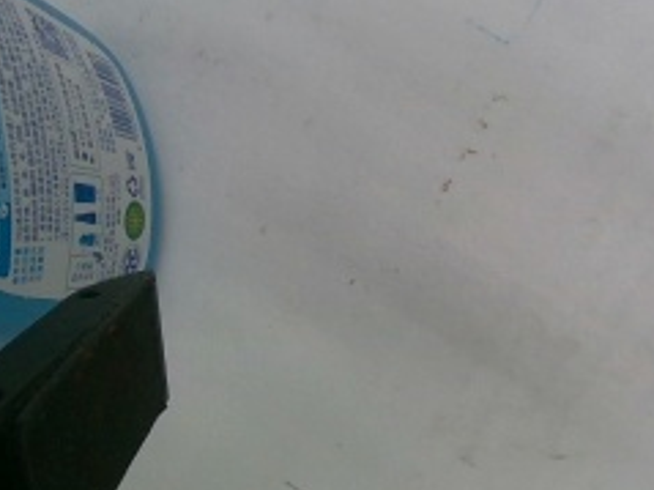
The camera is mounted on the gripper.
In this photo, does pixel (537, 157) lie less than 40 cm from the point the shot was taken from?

yep

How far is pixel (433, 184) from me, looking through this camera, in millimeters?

177 mm

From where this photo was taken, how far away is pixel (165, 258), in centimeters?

19.0 cm

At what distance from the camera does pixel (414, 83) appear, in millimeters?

178 mm

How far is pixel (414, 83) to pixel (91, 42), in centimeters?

9.3 cm

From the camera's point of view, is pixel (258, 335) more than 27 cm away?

nope

